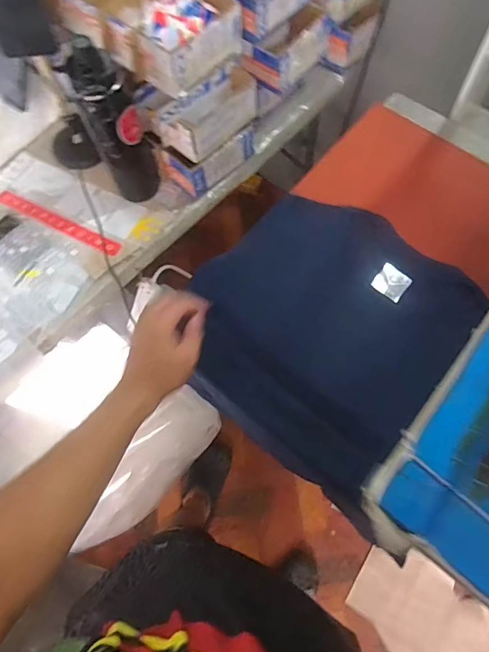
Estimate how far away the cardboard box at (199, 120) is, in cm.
72.3
